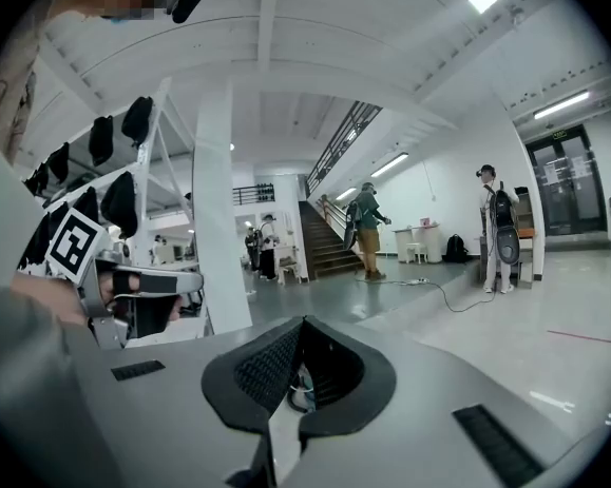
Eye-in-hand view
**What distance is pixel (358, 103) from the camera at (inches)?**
107 inches

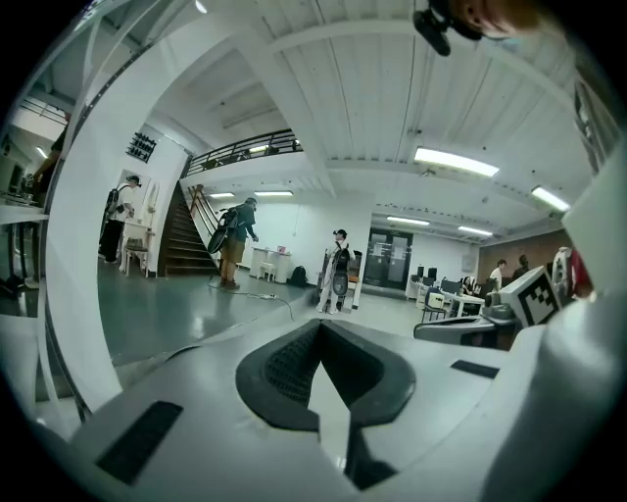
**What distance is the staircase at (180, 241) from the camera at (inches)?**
99 inches

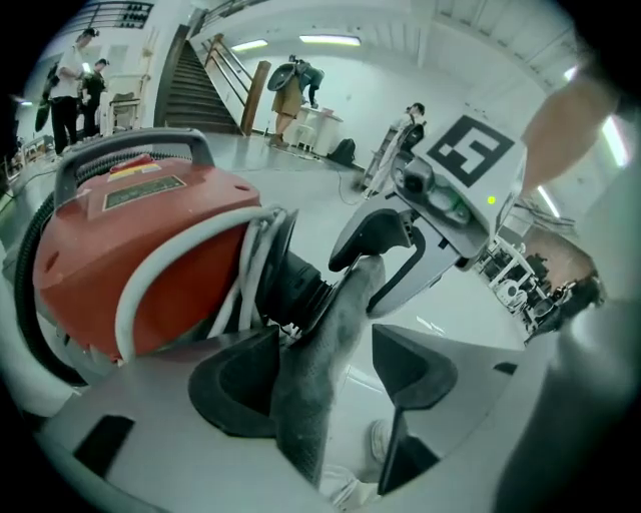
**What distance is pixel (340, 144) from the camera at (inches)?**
94 inches

